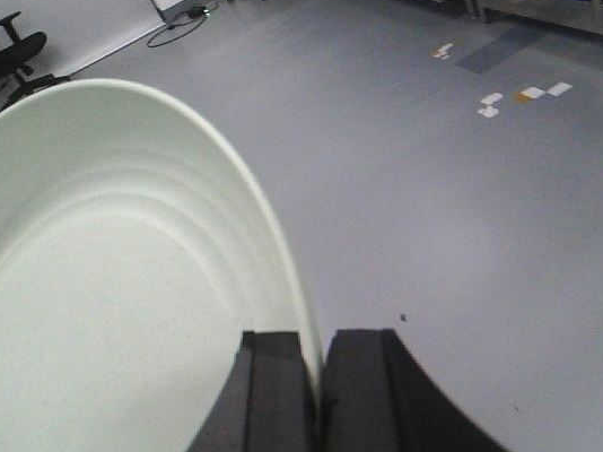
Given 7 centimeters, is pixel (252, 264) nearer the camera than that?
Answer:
No.
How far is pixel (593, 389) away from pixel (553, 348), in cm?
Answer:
Approx. 11.2 centimeters.
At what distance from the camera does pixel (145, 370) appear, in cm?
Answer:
Approx. 19.4 centimeters.
